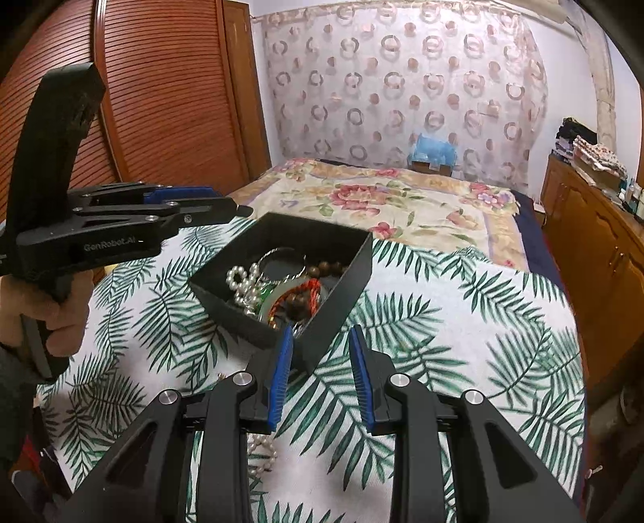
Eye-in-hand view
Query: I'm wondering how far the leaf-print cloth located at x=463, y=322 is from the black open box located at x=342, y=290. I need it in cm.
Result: 12.2
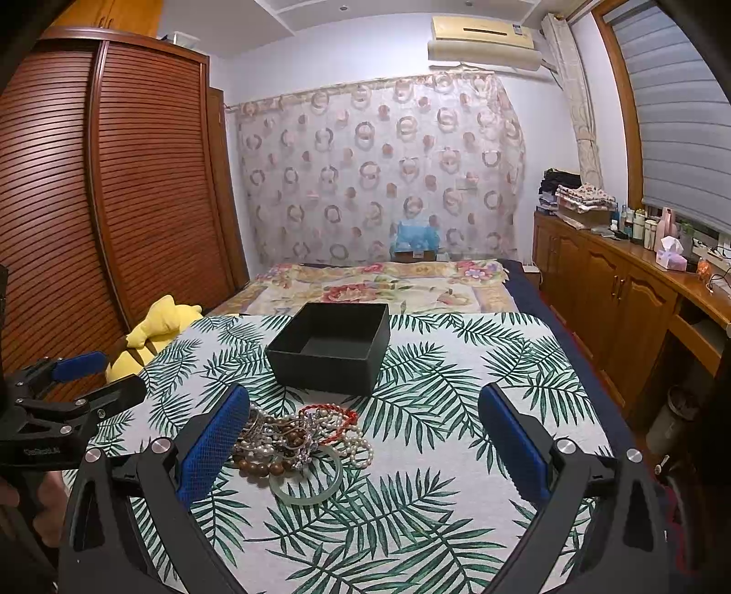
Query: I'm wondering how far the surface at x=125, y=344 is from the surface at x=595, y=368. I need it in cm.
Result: 203.6
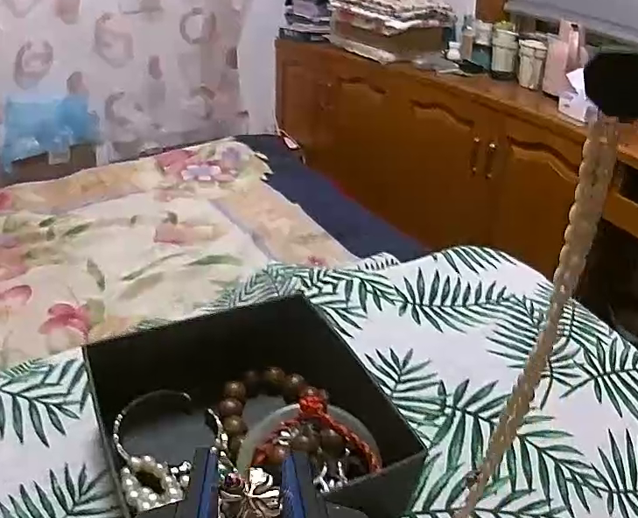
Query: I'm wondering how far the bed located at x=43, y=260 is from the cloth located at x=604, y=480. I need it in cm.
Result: 102.3
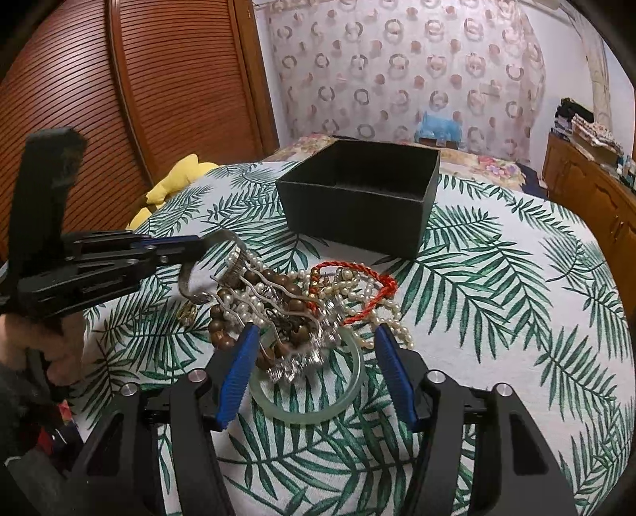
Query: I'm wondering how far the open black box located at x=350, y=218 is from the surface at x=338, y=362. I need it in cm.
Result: 11.1
